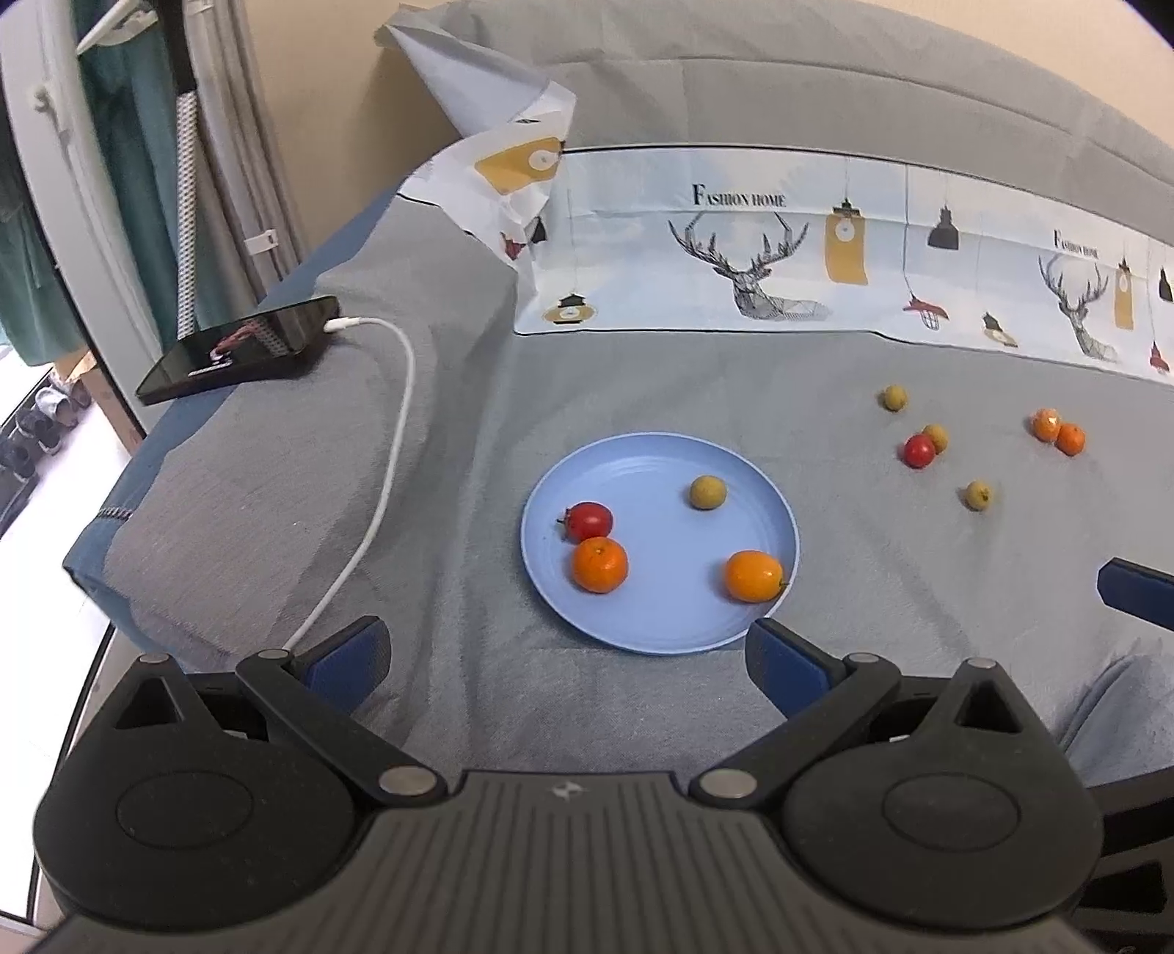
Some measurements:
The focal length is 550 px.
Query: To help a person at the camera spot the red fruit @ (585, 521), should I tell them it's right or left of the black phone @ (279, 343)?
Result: right
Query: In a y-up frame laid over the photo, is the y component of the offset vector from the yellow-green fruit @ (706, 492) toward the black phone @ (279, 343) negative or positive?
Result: positive
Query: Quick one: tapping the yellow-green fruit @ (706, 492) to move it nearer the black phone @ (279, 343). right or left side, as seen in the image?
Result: right
